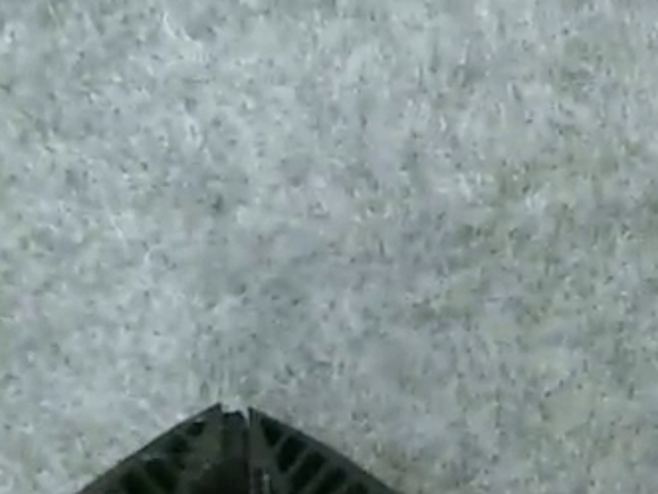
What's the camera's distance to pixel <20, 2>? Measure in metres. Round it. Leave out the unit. 0.14
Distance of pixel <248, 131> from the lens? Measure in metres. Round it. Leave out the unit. 0.14
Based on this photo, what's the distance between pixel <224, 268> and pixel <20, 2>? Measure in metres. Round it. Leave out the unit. 0.05
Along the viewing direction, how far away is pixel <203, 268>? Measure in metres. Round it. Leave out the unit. 0.14
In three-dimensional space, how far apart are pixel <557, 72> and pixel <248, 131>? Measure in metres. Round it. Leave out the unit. 0.05
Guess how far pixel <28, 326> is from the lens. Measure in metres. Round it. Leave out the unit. 0.14
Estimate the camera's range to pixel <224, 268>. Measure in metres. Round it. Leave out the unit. 0.14
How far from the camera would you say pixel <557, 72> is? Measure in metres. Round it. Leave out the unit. 0.15
